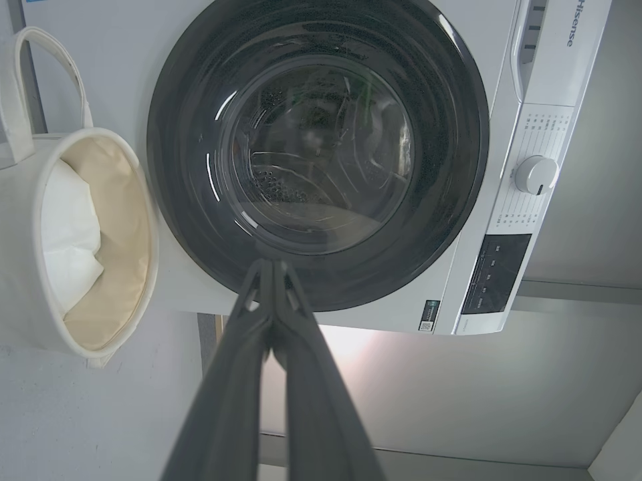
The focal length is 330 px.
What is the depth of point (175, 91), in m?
0.44
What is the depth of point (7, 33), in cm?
49.0
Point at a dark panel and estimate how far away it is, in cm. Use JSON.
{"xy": [496, 273], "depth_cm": 51.8}
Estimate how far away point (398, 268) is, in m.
0.50
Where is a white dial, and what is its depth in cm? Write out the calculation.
Pixel: (536, 175)
Endpoints: (529, 193), (540, 156)
Size in pixels = √((540 − 529)² + (193 − 156)²) = 39 px
Real size ≈ 5.1 cm
Distance from the camera = focal length × real size / size in pixels = 330 × 5.1 / 39 = 43.2 cm
